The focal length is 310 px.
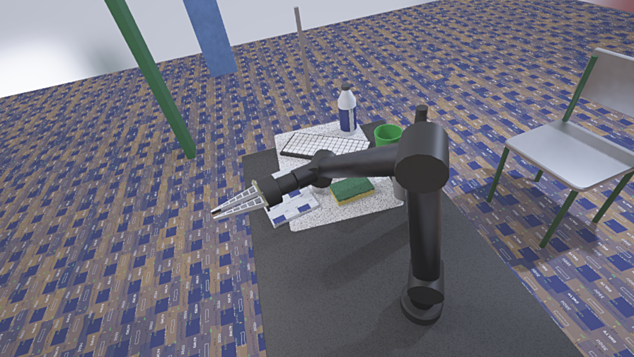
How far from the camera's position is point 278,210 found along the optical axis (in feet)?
2.874

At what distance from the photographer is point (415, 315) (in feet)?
1.958

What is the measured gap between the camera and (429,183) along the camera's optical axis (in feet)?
1.218

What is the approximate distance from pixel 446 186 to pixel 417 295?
1.691m

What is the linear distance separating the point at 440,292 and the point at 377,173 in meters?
0.241

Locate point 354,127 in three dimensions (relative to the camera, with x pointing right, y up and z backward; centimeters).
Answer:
(13.6, 18.4, -110.5)

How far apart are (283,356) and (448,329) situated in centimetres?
32.9

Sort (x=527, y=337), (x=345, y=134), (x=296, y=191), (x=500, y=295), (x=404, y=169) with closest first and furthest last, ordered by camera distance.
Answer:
(x=404, y=169) < (x=527, y=337) < (x=500, y=295) < (x=296, y=191) < (x=345, y=134)

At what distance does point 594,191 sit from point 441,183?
2.184m

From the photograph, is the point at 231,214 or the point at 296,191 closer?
the point at 231,214

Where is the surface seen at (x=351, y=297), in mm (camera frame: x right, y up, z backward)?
(75, -260, -676)

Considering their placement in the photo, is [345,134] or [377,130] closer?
[377,130]

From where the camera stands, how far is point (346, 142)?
1.070m

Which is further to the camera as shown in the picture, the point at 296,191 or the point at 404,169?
the point at 296,191

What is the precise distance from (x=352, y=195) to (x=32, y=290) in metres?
2.211

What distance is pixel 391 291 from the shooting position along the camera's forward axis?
0.673 meters

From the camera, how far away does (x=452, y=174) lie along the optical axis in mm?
2160

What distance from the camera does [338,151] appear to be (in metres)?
1.036

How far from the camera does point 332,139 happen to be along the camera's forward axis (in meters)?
1.093

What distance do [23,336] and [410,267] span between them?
2197 millimetres

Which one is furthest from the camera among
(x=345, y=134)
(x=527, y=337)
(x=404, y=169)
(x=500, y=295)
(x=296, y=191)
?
(x=345, y=134)

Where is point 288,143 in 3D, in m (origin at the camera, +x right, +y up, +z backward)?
(-0.103, 0.126, -1.108)

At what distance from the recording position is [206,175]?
2.518 m
